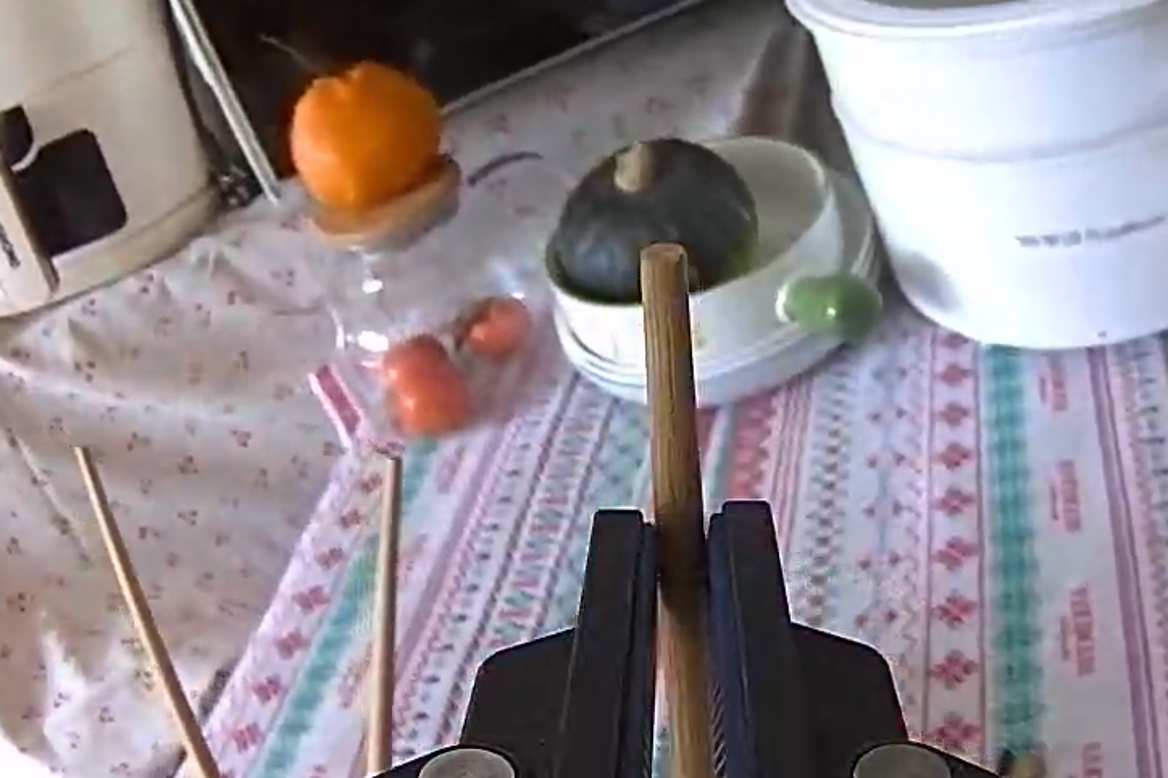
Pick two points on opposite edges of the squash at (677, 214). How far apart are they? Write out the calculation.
Real span ~ 10.3 cm
Opposite edges: (552, 236), (753, 201)
Span in pixels = sqrt((753 - 552)**2 + (236 - 201)**2) = 204 px
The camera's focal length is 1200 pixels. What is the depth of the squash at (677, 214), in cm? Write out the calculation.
Depth = focal length * real span / span in pixels = 1200 * 10.3 / 204 = 60.6 cm
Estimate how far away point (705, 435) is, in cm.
57.8
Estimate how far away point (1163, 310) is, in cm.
50.8
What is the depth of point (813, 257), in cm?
56.6
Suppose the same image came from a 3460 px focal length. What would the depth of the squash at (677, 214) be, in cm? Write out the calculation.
Depth = focal length * real span / span in pixels = 3460 * 10.3 / 204 = 174.7 cm
